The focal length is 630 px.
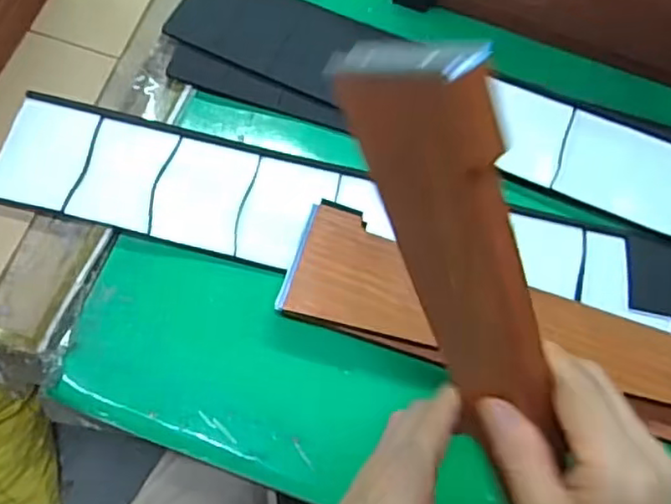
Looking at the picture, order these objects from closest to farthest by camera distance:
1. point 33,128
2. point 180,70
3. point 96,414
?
point 96,414 < point 33,128 < point 180,70

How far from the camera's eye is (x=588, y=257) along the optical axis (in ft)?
1.638

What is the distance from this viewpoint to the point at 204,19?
538 millimetres

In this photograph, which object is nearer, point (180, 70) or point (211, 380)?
point (211, 380)

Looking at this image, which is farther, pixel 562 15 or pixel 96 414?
pixel 562 15

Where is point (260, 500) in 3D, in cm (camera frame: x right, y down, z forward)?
(-7.1, 22.7, 58.3)

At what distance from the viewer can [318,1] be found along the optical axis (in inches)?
23.07

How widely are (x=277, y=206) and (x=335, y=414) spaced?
0.157 meters

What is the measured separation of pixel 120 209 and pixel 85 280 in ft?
0.192

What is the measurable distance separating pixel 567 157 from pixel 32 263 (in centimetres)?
42.3

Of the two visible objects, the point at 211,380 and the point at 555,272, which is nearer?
the point at 211,380

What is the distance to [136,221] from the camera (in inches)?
18.01

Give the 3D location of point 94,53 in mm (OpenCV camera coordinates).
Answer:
(-206, -169, 517)

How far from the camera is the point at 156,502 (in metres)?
0.542

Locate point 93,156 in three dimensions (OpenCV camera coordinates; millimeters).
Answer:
(-187, -73, 470)

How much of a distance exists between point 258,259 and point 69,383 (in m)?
0.155

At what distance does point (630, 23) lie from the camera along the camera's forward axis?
1.846ft

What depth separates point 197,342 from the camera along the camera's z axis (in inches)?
17.17

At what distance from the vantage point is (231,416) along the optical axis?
0.419 metres

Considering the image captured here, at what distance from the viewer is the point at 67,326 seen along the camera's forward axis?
1.389 ft

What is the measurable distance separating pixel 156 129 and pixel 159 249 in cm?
10.2

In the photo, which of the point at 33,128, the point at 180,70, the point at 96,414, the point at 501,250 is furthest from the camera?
the point at 180,70

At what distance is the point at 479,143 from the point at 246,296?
26.8 cm
